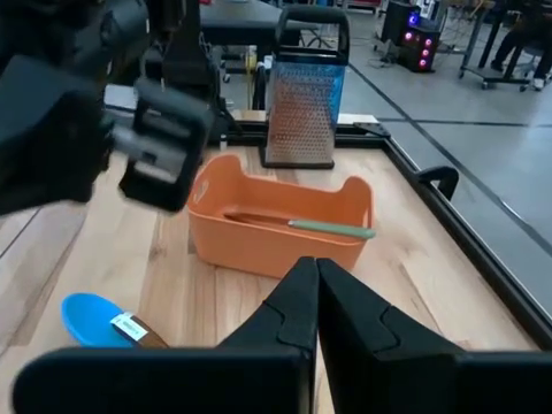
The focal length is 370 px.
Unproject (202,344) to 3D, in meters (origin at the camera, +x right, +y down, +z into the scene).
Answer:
(-0.068, 0.128, 0.347)

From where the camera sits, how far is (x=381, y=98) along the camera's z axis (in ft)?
12.321

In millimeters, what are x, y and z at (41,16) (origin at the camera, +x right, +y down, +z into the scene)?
(-94, -77, 152)

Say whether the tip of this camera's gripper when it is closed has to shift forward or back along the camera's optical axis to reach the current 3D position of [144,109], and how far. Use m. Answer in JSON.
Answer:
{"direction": "forward", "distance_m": 0.050}

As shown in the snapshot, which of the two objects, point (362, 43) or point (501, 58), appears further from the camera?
point (362, 43)

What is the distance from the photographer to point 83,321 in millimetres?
323

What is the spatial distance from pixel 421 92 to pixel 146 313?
4.288m

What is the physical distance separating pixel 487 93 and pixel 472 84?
32.4 cm

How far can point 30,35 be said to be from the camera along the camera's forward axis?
0.152 meters

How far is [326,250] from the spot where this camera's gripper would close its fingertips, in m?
0.266

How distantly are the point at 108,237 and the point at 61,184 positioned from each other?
32.2 centimetres

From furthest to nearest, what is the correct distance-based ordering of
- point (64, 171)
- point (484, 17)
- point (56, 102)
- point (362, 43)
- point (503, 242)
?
point (362, 43)
point (484, 17)
point (503, 242)
point (64, 171)
point (56, 102)

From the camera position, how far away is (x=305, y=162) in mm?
645

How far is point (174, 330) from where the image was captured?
0.357m

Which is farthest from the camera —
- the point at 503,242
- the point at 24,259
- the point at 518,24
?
the point at 518,24

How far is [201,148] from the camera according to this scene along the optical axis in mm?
166

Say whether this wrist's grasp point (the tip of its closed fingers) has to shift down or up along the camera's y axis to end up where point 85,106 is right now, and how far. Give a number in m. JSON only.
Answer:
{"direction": "up", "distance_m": 0.056}

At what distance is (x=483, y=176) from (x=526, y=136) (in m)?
1.114

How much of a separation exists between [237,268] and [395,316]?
0.362m

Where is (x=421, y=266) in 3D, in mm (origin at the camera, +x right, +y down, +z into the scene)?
(182, 74, 464)

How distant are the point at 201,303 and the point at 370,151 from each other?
473 millimetres

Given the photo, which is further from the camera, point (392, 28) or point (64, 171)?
point (392, 28)

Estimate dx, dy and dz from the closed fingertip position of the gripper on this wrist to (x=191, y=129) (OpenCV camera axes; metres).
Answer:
(-0.048, -0.052, 0.051)

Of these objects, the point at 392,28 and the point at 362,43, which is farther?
the point at 362,43

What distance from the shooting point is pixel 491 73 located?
177.79 inches

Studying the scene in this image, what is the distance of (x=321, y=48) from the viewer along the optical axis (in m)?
0.563

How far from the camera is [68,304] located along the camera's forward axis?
330mm
